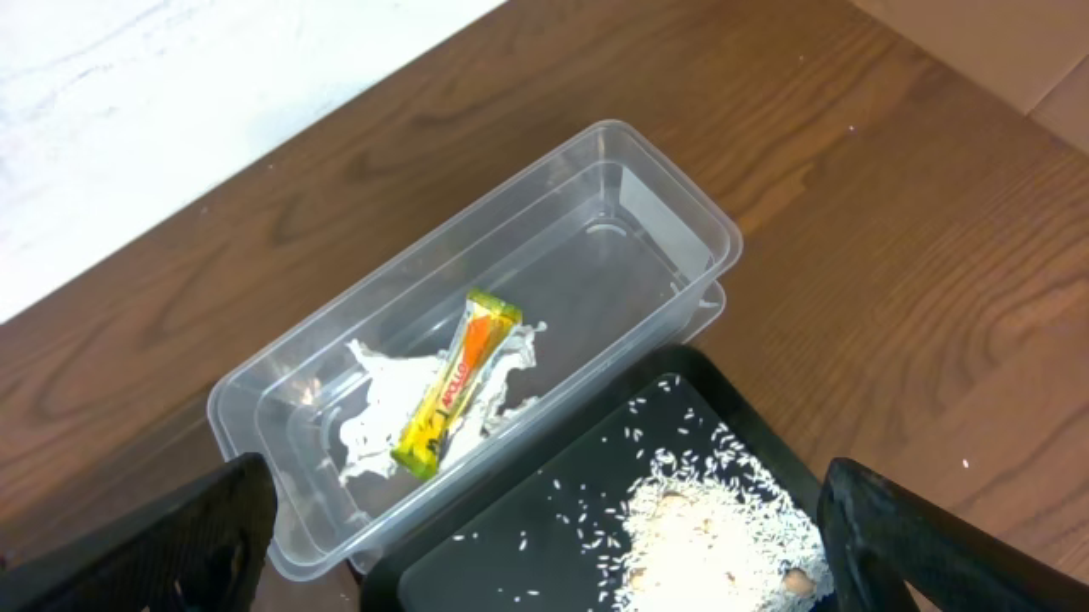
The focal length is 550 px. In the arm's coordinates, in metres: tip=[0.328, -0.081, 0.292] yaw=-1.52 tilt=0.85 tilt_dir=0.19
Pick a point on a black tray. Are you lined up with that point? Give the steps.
Black tray: at (467, 572)
Spot straight below the gripper: (609, 536)
Gap right in the image ~ -0.095 m
Gap up in the image ~ -0.023 m
Image right, in the arm's axes = (cos(yaw), sin(yaw)) = (cos(-1.52), sin(-1.52)) = (0.051, -0.999)
Image up, in the arm's axes = (-sin(yaw), cos(yaw)) = (0.999, 0.051)
Move = gap right * image right + gap up * image up = -0.095 * (0.051, -0.999) + (-0.023) * (0.999, 0.051) = (-0.028, 0.094) m
Goal = tip + move = (0.328, -0.081) + (-0.028, 0.094) = (0.300, 0.013) m
Distance to move = sqrt((-0.028)**2 + 0.094**2) = 0.098 m
Lined up (within 0.02 m)? 0.098 >= 0.02, so no
